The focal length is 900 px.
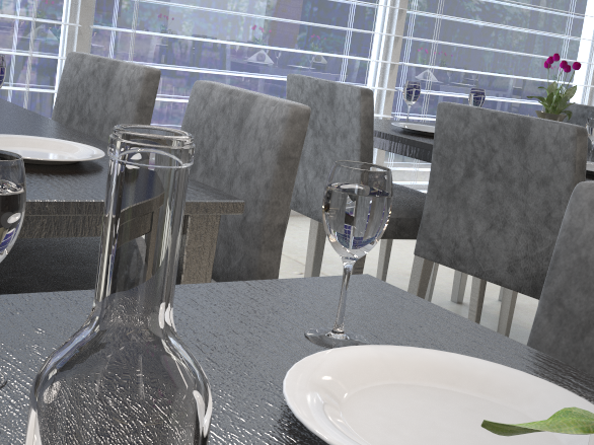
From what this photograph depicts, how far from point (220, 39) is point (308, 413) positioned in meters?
3.72

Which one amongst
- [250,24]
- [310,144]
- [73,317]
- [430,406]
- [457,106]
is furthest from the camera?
[250,24]

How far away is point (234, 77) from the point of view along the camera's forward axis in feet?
13.8

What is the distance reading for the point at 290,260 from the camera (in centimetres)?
354

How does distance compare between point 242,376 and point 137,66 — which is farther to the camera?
point 137,66

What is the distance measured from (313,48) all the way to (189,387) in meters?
4.29

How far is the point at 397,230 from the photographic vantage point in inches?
92.0

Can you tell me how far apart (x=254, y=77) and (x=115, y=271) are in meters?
3.95

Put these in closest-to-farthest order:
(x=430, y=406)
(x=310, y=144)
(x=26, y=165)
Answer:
(x=430, y=406), (x=26, y=165), (x=310, y=144)

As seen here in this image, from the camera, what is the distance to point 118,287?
0.79 feet

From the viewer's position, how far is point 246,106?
1486mm

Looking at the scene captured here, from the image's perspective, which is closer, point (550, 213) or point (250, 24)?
point (550, 213)

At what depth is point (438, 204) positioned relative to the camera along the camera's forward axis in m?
2.13

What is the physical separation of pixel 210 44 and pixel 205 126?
2.59m

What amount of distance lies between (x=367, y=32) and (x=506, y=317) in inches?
96.0

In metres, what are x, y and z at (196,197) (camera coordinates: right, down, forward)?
(-0.14, -0.03, 1.20)

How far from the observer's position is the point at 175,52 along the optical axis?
13.1 ft

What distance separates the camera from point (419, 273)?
2.20 metres

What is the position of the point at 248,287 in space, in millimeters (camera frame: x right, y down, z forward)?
(-44, 59, 821)

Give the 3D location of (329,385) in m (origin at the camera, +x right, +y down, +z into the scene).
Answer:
(0.02, 0.11, 0.60)

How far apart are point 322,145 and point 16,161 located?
190 cm

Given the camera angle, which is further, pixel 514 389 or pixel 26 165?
pixel 26 165

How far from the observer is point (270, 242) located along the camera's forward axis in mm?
1410
